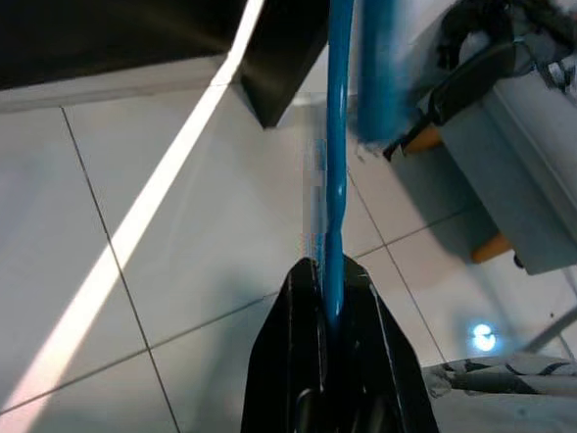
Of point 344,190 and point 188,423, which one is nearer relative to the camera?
point 344,190

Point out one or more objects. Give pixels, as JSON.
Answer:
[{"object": "blue hanger", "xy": [336, 130]}]

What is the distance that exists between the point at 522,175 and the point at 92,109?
912 millimetres

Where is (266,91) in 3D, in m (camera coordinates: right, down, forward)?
(-0.047, -0.275, 0.873)

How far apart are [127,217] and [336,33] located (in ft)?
2.494

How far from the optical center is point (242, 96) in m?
0.934

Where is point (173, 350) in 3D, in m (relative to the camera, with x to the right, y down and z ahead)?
(-0.201, 0.234, 0.699)

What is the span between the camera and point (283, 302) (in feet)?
0.269

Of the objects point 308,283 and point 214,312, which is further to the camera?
point 214,312

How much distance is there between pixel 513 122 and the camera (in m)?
0.812

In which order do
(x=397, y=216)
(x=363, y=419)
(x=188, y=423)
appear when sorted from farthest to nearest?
(x=397, y=216) > (x=188, y=423) > (x=363, y=419)

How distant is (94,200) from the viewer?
755 mm

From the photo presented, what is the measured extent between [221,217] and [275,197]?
0.131 m

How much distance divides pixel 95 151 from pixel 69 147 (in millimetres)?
48

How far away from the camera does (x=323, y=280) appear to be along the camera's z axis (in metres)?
0.079

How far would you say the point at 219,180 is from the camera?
85.1 cm

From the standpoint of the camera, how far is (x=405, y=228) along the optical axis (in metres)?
0.980

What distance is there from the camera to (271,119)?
907mm
